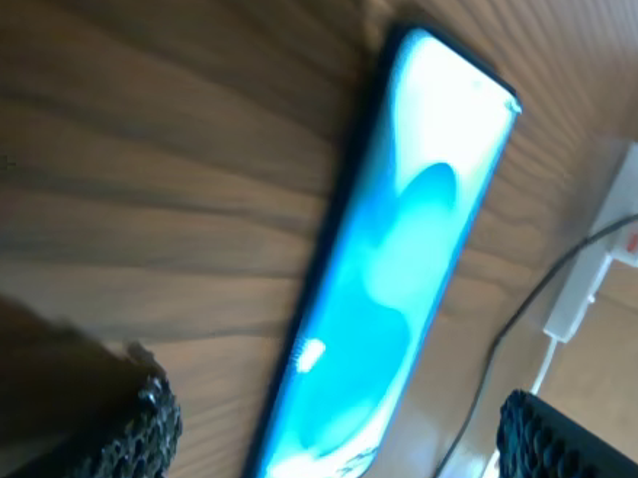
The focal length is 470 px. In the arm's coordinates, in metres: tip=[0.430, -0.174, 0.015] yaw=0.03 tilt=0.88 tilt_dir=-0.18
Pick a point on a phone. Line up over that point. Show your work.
Phone: at (436, 121)
Spot straight below the gripper: (233, 345)
Error right in the picture: about 0.065 m
Error up in the picture: about 0.039 m
Picture right, in the arm's axes = (cos(yaw), sin(yaw)) = (cos(0.03), sin(0.03)) = (1.000, 0.030)
Picture up, in the arm's axes = (-sin(yaw), cos(yaw)) = (-0.030, 1.000)
Move = error right * picture right + error up * picture up = 0.065 * (1.000, 0.030) + 0.039 * (-0.030, 1.000) = (0.064, 0.041) m
Target = tip + move = (0.430, -0.174) + (0.064, 0.041) = (0.494, -0.133) m
Distance to move = sqrt(0.064^2 + 0.041^2) = 0.076 m
Lined up before the move (within 0.02 m)? 0.076 >= 0.02, so no
